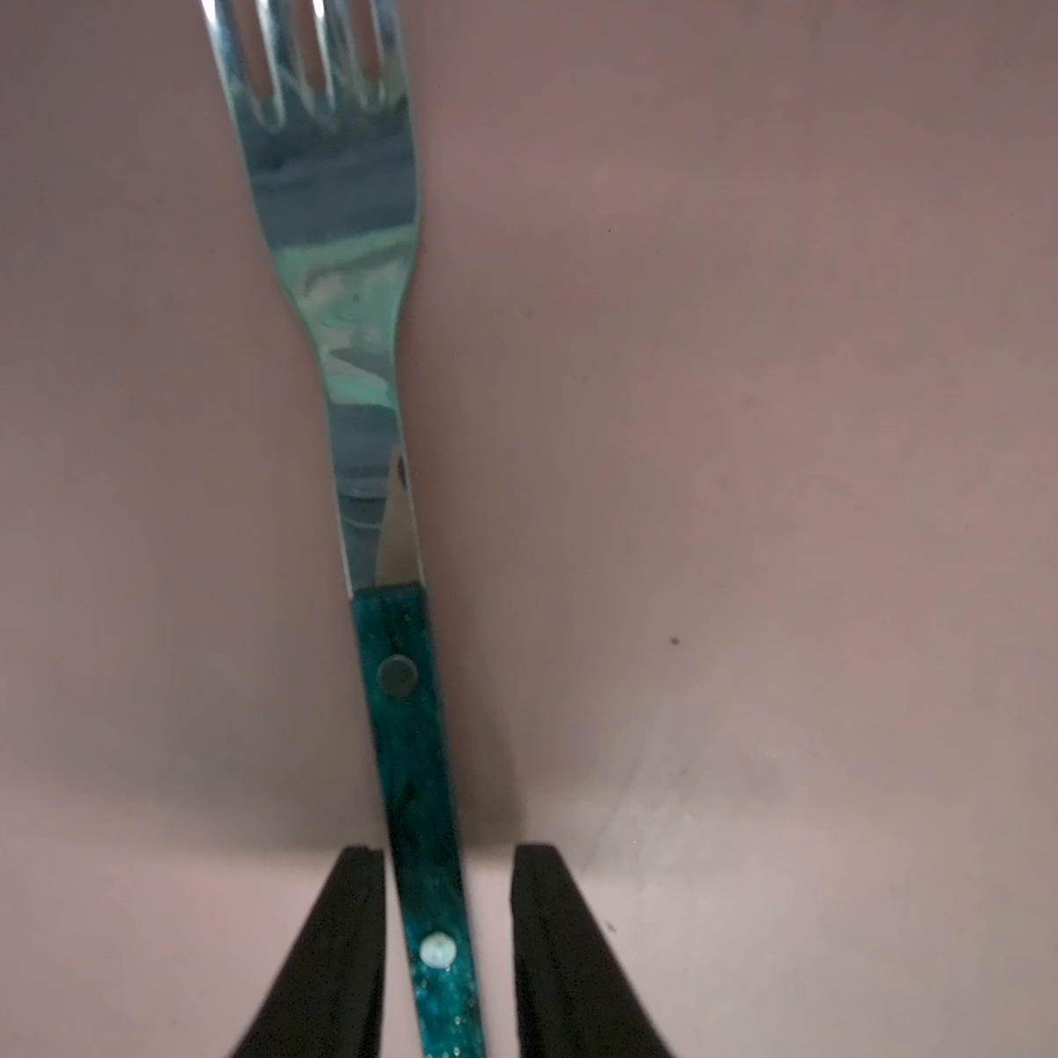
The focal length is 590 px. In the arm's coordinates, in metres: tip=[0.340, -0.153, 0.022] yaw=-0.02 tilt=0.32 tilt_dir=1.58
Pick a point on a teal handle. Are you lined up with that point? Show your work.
Teal handle: pixel (414, 759)
Spot straight below the gripper: (450, 849)
Error right in the image ≈ -0.006 m
Error up in the image ≈ 0.015 m
Image right, in the arm's axes = (cos(yaw), sin(yaw)) = (cos(-0.02), sin(-0.02)) = (1.000, -0.020)
Image up, in the arm's axes = (-sin(yaw), cos(yaw)) = (0.020, 1.000)
Move = error right · image right + error up · image up = -0.006 · (1.000, -0.020) + 0.015 · (0.020, 1.000) = (-0.006, 0.015) m
Goal = tip + move = (0.340, -0.153) + (-0.006, 0.015) = (0.334, -0.138) m
Distance to move = √((-0.006)² + 0.015²) = 0.016 m
Lined up (within 0.02 m)? 0.016 < 0.02, so yes
